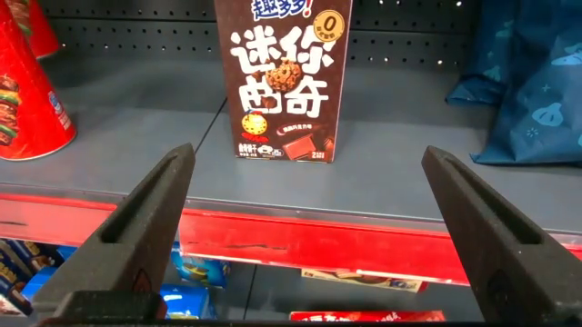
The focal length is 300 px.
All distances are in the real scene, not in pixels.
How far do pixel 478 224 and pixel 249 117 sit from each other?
207 mm

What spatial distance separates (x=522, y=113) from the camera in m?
0.27

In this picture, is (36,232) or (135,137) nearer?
(36,232)

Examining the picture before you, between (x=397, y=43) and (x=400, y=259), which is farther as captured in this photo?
(x=397, y=43)

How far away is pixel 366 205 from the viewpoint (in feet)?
0.78

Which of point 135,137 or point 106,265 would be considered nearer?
point 106,265

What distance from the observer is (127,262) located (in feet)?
0.22

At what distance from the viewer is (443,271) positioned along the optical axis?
23.1 cm

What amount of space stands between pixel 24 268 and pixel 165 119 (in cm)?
55.8

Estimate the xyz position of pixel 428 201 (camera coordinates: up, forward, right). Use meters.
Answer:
(-0.032, 0.240, 0.116)

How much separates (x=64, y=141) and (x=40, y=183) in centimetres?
5.7

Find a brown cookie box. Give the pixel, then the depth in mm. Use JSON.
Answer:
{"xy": [283, 77], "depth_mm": 237}

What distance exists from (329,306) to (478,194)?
1.927ft

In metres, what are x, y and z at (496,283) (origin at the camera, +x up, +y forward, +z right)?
(-0.032, 0.077, 0.055)

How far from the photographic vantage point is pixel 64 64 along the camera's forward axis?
1.518 ft

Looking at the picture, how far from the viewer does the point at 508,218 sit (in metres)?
0.08

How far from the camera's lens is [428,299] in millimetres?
617

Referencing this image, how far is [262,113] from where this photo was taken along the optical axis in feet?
0.85
